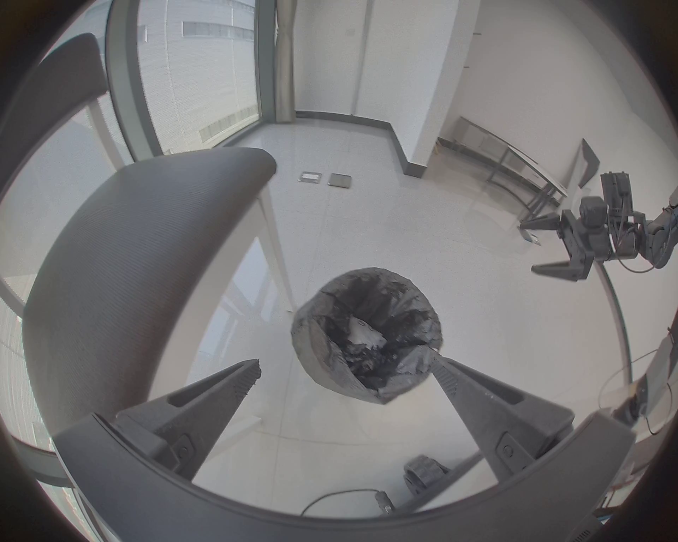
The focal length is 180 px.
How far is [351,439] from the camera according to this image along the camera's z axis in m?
0.357

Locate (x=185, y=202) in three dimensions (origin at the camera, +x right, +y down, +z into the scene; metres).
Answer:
(-0.125, -0.057, 0.116)

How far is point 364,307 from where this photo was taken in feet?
1.393

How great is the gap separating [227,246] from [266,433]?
1.553 ft

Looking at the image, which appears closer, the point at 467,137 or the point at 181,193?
the point at 181,193

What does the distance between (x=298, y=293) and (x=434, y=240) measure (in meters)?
0.642

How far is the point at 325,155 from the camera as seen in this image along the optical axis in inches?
44.99

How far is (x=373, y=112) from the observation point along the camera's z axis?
1.643m

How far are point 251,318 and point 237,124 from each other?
1.720 m

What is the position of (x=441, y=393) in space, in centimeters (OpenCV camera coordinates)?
(30.5, 36.4, 43.6)

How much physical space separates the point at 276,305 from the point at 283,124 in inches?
77.22

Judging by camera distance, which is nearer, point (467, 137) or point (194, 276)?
point (194, 276)

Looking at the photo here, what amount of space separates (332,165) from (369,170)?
0.793 ft

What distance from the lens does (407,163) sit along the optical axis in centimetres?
107.0

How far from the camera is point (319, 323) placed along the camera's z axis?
28.9 cm

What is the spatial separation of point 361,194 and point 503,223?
1.065 meters

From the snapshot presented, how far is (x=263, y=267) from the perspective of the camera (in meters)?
0.608

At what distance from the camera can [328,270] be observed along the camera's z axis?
0.626 meters

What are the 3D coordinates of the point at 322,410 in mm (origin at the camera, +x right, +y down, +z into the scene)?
(-42, 353, 393)

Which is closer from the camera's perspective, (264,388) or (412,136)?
(264,388)

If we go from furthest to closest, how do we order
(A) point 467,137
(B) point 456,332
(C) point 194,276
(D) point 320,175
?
(A) point 467,137
(D) point 320,175
(B) point 456,332
(C) point 194,276

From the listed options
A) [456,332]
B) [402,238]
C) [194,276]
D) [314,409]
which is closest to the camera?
[194,276]

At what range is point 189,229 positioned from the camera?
103 mm
